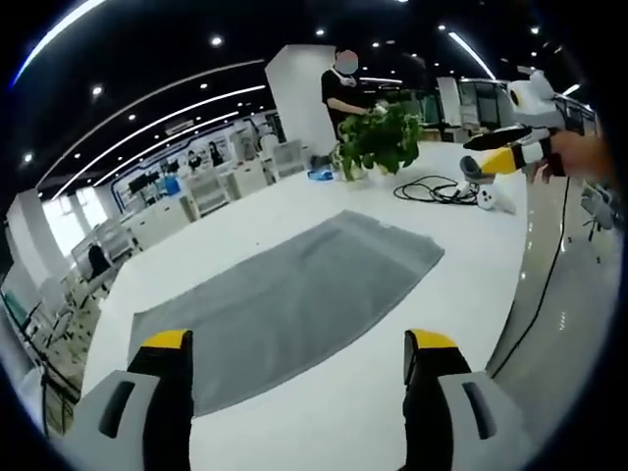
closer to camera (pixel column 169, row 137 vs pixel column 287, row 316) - Pixel column 287, row 316.
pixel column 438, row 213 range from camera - 495 mm.
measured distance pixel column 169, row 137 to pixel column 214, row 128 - 1310 mm.
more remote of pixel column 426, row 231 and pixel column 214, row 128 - Pixel column 214, row 128.
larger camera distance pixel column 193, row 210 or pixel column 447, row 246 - Pixel column 193, row 210.
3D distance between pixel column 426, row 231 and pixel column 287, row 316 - 370 mm.
